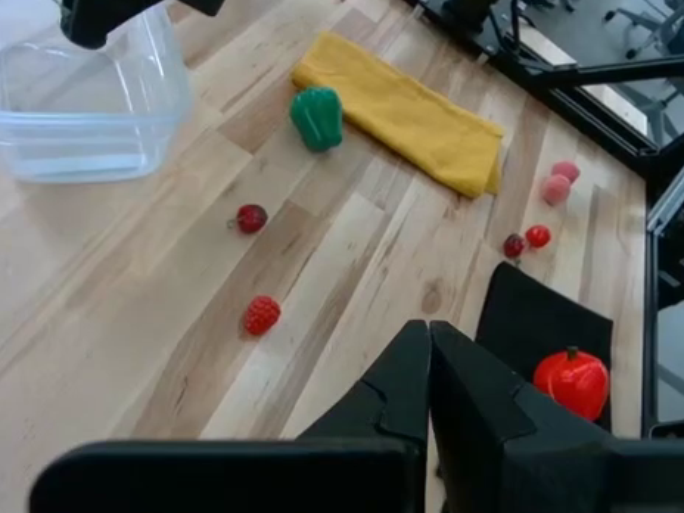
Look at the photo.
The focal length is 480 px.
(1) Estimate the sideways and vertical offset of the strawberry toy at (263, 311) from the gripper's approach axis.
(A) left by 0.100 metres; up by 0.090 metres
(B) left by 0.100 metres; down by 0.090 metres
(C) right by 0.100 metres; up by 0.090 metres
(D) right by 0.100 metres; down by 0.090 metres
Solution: B
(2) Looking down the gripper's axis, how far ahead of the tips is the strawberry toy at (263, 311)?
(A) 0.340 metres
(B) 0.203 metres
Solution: B
